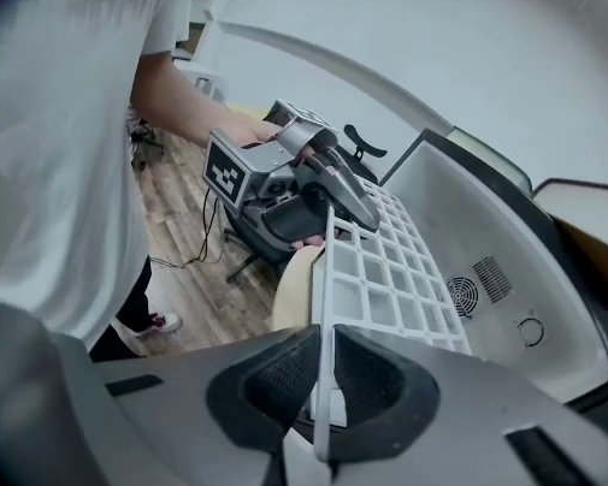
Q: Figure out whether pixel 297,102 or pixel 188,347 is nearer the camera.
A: pixel 188,347
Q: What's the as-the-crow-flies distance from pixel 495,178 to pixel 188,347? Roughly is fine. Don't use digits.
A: fifty inches
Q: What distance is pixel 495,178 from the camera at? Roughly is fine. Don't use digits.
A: five inches
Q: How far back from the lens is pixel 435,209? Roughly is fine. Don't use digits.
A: thirteen inches
